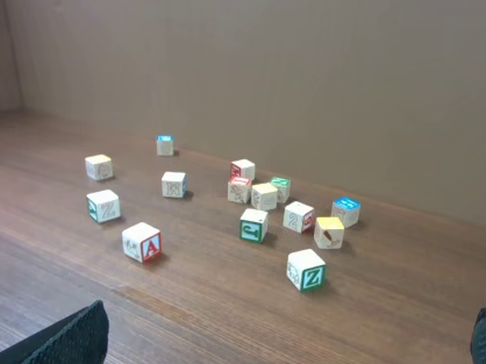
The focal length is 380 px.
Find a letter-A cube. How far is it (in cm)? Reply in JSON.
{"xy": [140, 236], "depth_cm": 41.5}
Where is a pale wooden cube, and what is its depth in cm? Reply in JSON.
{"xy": [104, 205], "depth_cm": 48.0}
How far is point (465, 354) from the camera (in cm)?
34.1
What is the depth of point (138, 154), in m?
0.724
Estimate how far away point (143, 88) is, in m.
0.776
